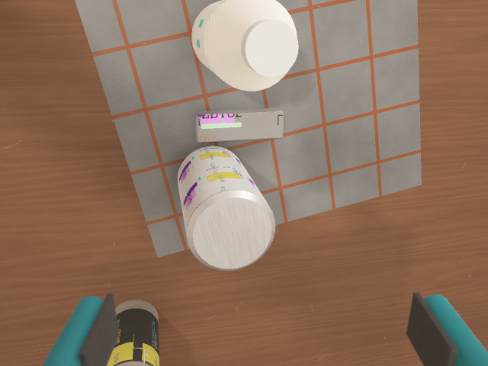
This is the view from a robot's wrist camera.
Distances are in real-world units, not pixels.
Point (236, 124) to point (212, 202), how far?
Approx. 11.5 centimetres
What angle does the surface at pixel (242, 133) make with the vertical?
Approx. 90 degrees
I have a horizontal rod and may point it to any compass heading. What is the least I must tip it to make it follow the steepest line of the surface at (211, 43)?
Approx. 61 degrees
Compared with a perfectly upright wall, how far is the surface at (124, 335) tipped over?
Approx. 0 degrees
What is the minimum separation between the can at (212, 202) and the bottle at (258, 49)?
Approx. 6.8 centimetres
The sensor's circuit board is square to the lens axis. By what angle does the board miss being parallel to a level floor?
Approx. 24 degrees
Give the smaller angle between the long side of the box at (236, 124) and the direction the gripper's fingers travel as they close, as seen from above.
Approx. 0 degrees
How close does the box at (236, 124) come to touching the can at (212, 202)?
Approx. 0.7 centimetres
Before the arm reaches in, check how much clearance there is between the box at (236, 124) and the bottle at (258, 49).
Approx. 3.4 centimetres
